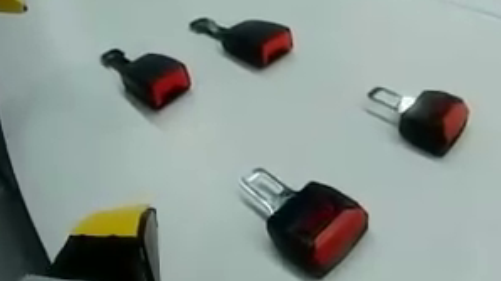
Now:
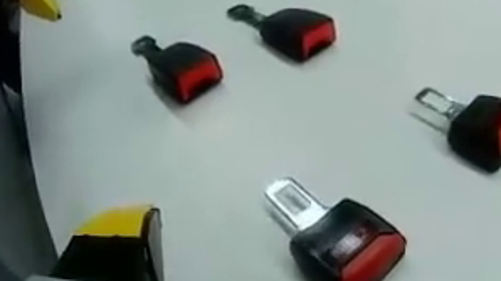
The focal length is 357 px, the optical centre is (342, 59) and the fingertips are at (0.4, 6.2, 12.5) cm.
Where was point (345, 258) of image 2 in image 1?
[316, 230]
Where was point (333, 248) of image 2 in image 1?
[305, 223]
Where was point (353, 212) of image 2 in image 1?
[320, 192]
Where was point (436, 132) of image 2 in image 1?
[387, 124]
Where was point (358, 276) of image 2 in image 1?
[329, 246]
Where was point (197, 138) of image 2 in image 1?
[171, 141]
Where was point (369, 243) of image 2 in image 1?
[335, 216]
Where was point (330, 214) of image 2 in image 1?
[299, 196]
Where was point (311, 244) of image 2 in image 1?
[285, 221]
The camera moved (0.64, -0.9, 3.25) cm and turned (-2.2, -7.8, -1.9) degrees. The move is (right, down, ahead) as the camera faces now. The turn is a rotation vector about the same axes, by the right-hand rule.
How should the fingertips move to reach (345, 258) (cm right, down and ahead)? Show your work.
Same point in image 1: (316, 230)
Lens distortion: too large to triangulate
Depth ≈ 15.7 cm
Right of the camera ≈ 0.2 cm
Down from the camera ≈ 9.8 cm
From the fingertips = (right, down, depth) − fingertips = (0.2, 9.8, 15.7) − (0.4, 6.2, 12.5) = (-0.2, 3.6, 3.2) cm
Between the fingers? no
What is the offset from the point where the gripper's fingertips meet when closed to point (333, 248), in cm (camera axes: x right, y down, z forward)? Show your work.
Same point in image 1: (305, 223)
Lens distortion: too large to triangulate
Depth ≈ 16.2 cm
Right of the camera ≈ -0.5 cm
Down from the camera ≈ 9.5 cm
From the fingertips = (right, down, depth) − fingertips = (-0.5, 9.5, 16.2) − (0.4, 6.2, 12.5) = (-0.9, 3.3, 3.7) cm
Between the fingers? no
